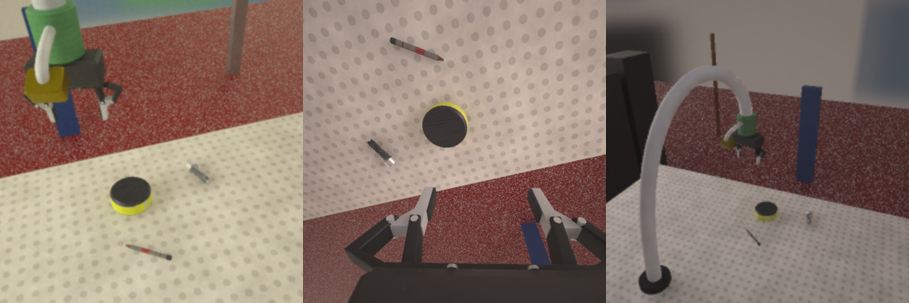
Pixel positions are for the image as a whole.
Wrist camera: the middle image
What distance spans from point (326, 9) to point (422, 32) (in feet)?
0.480

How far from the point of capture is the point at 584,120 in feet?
1.039

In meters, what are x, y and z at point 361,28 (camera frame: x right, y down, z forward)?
(-0.146, -0.195, 0.282)

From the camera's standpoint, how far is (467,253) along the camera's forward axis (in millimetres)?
2300

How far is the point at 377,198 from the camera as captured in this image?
1.582 ft

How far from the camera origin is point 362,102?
34.5 centimetres

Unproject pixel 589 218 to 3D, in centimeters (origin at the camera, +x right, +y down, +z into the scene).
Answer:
(152.0, 76.0, 177.4)

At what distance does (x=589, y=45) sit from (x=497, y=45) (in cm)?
14.9

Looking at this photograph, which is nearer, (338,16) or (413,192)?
(338,16)

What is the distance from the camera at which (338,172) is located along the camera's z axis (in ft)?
1.461

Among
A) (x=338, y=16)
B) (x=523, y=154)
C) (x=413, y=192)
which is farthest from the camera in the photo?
(x=413, y=192)

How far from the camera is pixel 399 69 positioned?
0.307 metres

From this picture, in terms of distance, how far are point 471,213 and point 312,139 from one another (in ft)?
5.673

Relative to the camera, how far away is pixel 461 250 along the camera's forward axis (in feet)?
7.452

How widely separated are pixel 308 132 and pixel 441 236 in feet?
6.819

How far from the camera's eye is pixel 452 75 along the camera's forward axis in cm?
30.2

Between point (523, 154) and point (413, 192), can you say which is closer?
point (523, 154)

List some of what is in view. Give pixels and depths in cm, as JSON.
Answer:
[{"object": "can", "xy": [445, 125], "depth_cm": 31.5}, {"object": "pencil", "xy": [415, 49], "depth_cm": 28.1}, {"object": "bolt", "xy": [383, 153], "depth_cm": 38.2}]
